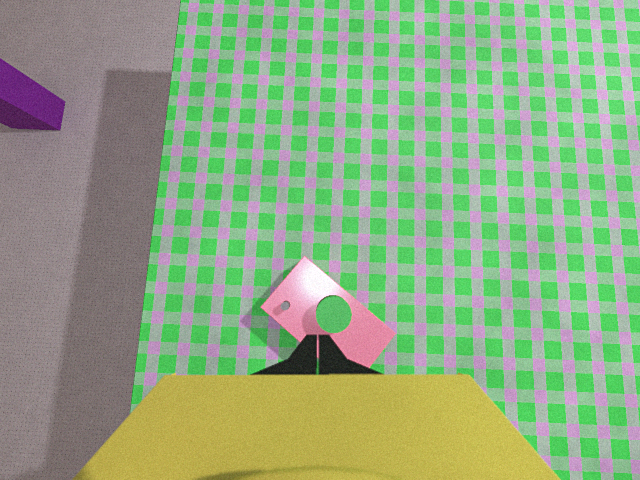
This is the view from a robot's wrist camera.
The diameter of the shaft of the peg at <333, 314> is 25 millimeters.
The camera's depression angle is 83°.
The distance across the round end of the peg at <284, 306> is 6 millimeters.
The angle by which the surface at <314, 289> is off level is 0°.
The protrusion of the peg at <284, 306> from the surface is 7 millimeters.
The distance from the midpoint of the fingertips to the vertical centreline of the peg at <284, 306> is 26 millimeters.
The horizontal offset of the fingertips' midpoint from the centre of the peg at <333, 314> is 12 millimeters.
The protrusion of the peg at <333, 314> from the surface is 11 millimeters.
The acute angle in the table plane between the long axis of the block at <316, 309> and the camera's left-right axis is 40°.
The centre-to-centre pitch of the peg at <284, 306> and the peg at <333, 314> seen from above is 35 millimeters.
